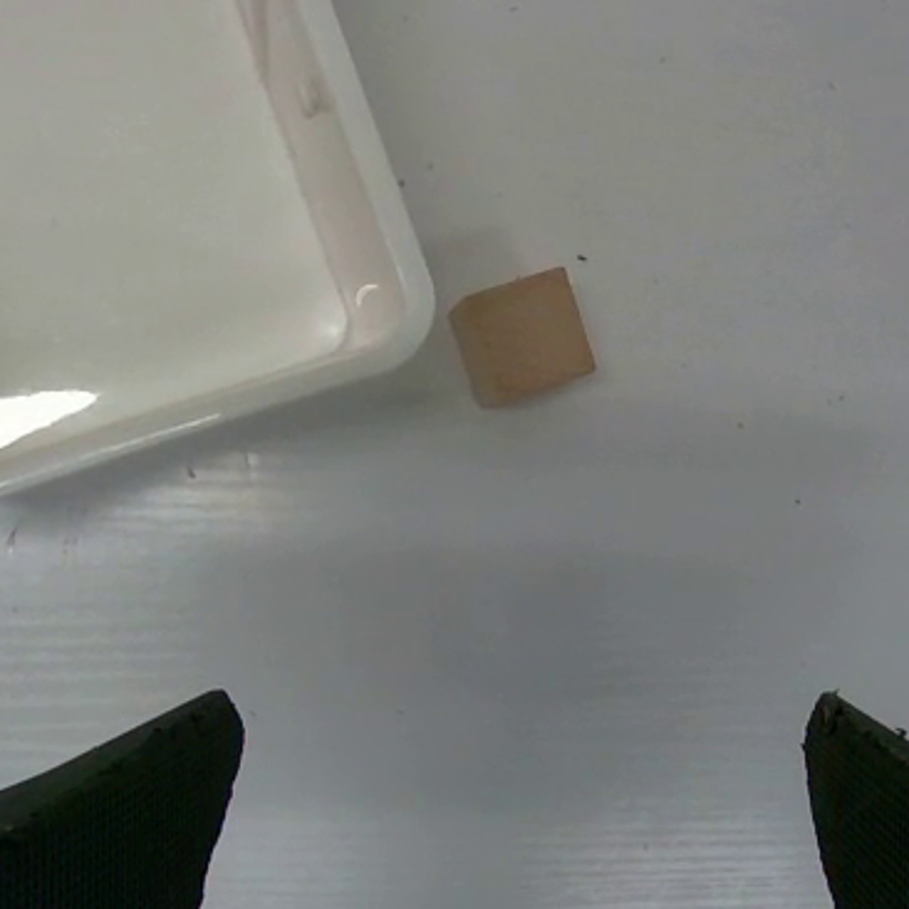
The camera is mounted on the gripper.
which direction does the white tray at column 78, row 231 need to be dragged to reach the cube at column 518, row 330, right or left?
=> right
Is advancing the gripper 10 centimeters too little to take its fingertips up to the white tray at column 78, row 231?
=> yes
